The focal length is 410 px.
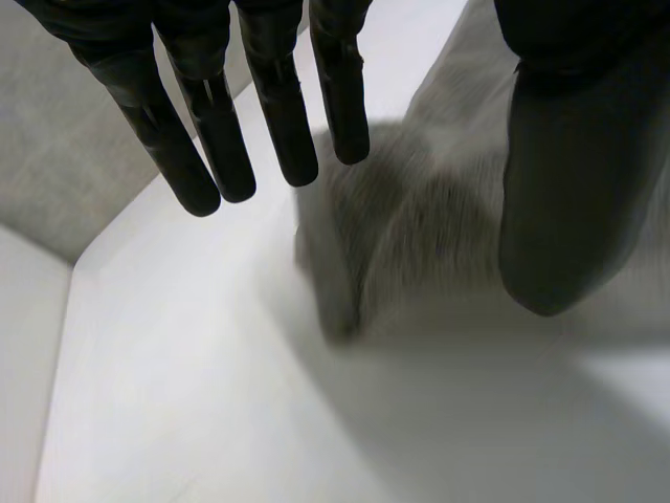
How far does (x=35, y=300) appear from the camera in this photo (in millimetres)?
494

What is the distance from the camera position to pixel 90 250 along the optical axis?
2.032 feet

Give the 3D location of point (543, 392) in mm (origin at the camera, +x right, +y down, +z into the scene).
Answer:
(80, 53, 157)

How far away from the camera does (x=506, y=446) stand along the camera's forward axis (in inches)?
6.03

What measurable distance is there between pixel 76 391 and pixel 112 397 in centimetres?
7.1

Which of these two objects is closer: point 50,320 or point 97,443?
point 97,443

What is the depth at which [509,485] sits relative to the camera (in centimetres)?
14.5

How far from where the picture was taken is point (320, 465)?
0.188m

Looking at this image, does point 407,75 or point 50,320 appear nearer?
point 407,75

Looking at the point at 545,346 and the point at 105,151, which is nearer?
the point at 545,346

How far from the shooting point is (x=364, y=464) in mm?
178

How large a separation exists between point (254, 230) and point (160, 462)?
0.605 feet

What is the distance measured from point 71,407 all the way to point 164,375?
12.6 centimetres

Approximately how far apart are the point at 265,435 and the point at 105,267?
41.7 cm

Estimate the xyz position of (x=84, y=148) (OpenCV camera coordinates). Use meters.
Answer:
(-0.365, -0.155, 0.591)

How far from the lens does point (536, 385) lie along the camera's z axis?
16.0 centimetres

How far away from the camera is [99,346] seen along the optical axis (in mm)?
396

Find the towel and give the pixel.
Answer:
(419, 230)
